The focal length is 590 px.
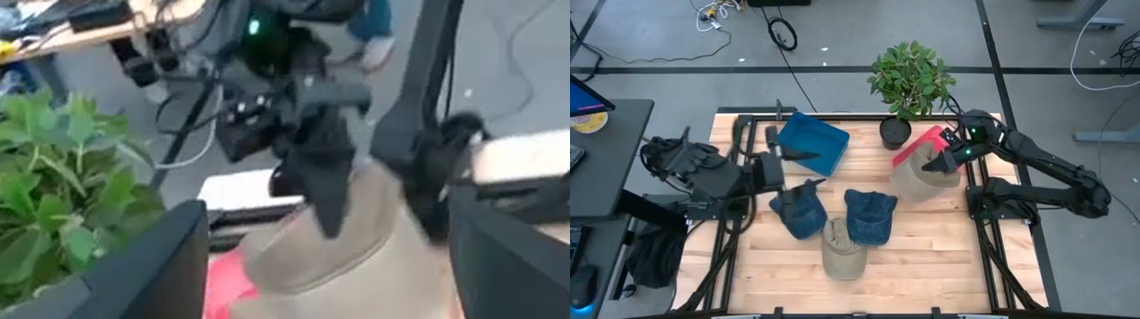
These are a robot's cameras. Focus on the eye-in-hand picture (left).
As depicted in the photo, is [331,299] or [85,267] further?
[331,299]

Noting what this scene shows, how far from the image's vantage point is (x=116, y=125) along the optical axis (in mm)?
515

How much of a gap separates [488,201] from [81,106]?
0.562 m

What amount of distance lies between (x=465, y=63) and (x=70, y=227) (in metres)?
2.816

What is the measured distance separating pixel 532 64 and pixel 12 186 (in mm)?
2774

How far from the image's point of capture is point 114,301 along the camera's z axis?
2.68 inches

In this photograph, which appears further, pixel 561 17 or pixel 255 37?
pixel 561 17

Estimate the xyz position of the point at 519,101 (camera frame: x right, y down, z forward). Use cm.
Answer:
(103.7, -26.1, 261.0)

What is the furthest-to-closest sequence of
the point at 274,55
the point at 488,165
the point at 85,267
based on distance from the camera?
the point at 488,165 → the point at 274,55 → the point at 85,267

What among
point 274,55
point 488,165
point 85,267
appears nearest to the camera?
point 85,267

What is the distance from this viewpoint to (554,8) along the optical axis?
3.132m

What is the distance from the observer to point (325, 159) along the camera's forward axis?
1.656 ft

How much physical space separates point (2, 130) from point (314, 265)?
11.31 inches

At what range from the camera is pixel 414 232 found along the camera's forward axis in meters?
0.549

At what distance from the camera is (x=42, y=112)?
1.594 ft

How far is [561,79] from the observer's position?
8.629 feet

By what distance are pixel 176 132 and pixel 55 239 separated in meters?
2.667

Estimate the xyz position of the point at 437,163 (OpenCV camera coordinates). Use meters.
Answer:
(0.194, 0.004, 0.759)

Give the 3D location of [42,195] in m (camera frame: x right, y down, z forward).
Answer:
(-0.179, 0.027, 0.438)

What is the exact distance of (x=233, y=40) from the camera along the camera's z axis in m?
0.499

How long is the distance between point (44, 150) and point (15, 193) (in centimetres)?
4.6

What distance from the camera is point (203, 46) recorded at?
1.727 ft

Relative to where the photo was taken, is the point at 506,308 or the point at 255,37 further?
the point at 255,37
